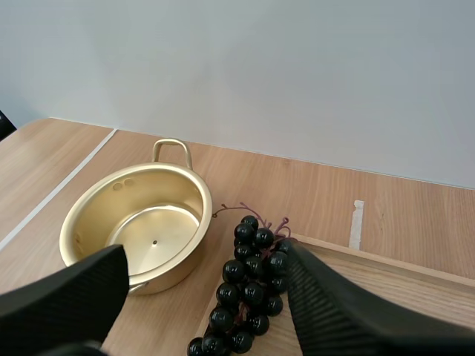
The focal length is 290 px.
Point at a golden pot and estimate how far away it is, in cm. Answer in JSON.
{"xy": [151, 208], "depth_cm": 39.5}
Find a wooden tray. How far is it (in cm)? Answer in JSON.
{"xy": [442, 296], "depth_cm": 28.3}
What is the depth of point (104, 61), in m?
0.437
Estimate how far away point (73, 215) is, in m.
0.316
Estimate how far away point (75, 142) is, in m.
0.536
